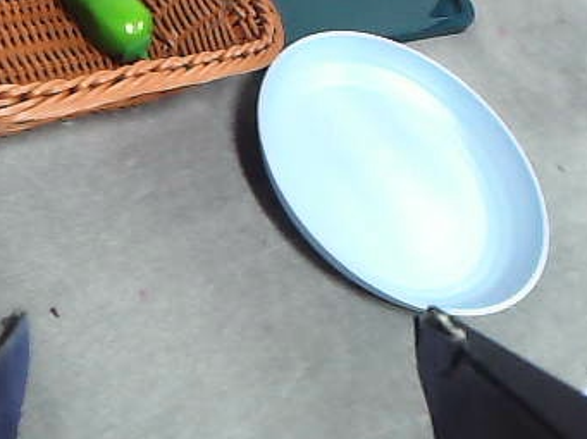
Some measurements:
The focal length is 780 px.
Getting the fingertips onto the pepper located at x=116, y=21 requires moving 5.6 cm left, 0.7 cm up and 28.5 cm forward.
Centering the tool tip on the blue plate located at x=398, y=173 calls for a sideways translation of 10.7 cm right.
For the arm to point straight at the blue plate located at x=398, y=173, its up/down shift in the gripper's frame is 9.5 cm down.
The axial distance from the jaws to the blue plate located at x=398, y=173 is 34.2 cm.
